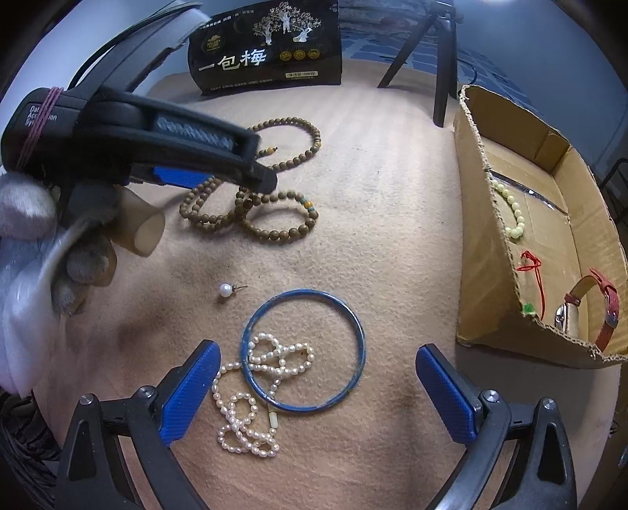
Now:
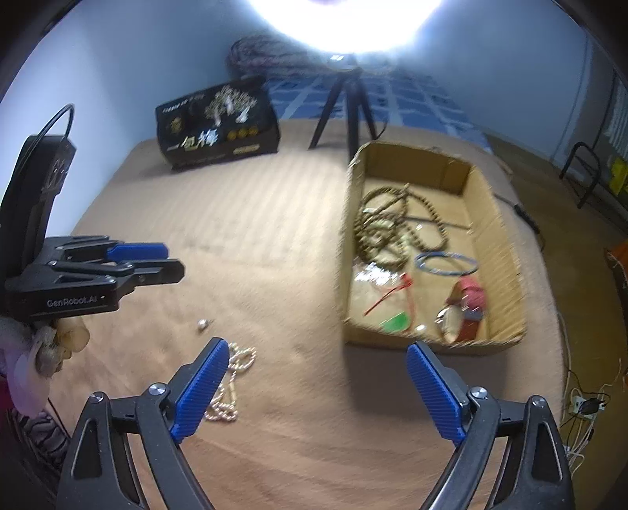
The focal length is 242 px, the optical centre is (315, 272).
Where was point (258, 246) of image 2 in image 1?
[324, 180]
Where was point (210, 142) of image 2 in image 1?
[256, 61]
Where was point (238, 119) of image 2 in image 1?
[296, 38]
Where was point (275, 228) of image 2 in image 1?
[350, 160]
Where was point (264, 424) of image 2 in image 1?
[323, 466]
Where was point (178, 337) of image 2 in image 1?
[183, 311]
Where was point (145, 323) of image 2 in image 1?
[137, 281]
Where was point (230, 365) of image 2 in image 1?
[269, 367]
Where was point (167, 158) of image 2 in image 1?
[197, 82]
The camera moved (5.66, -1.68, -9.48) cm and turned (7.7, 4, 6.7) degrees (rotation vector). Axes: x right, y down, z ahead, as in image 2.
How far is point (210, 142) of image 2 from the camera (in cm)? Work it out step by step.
In image 1: (256, 61)
Lens distortion: too large to triangulate
Depth ≈ 36.8 cm
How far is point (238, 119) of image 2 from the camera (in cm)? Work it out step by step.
In image 1: (296, 38)
Lens distortion: too large to triangulate
Depth ≈ 35.0 cm
